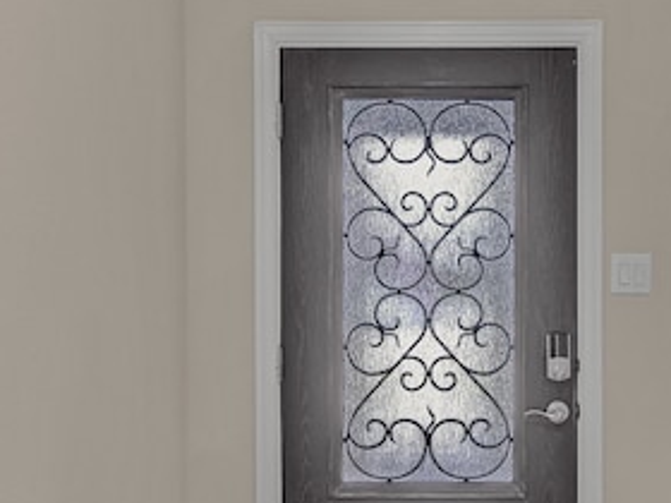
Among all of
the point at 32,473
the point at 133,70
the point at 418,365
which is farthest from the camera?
the point at 418,365

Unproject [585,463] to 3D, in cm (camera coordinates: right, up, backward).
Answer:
(75, -64, -274)

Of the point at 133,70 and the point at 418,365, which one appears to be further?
the point at 418,365

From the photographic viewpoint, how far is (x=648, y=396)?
2735 mm

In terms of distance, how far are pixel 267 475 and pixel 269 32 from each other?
4.35 ft

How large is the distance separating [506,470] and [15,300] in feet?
5.38

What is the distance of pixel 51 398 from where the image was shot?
6.17 ft

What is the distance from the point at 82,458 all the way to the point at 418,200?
128 cm

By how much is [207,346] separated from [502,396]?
2.97 feet

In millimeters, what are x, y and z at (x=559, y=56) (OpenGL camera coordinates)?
(675, 585, -2793)

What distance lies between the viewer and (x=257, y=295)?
284cm

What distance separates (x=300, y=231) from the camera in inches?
113

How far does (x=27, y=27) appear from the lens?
1.80 meters

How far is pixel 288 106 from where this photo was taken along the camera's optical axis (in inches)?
113

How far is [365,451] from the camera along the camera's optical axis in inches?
112

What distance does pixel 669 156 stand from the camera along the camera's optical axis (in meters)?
2.73

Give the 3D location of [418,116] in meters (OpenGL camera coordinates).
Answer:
(0.25, 0.41, -2.85)

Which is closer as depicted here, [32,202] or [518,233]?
[32,202]

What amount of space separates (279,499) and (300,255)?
74 centimetres

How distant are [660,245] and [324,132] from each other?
1.06 m

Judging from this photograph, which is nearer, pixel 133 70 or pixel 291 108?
pixel 133 70

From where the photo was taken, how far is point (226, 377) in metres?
2.86

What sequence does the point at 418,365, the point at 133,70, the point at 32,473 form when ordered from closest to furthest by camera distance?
the point at 32,473 → the point at 133,70 → the point at 418,365
